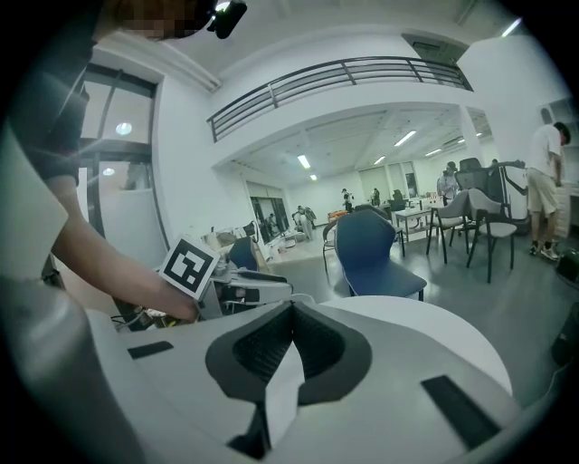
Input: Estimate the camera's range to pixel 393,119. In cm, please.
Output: 249.2 cm.
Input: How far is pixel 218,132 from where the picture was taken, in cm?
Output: 273.8 cm.
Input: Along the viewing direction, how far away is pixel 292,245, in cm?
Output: 548.6 cm.
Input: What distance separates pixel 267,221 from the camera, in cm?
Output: 540.7 cm.
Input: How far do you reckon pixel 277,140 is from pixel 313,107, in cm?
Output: 123.2 cm.
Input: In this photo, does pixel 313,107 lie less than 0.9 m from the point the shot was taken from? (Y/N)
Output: N.
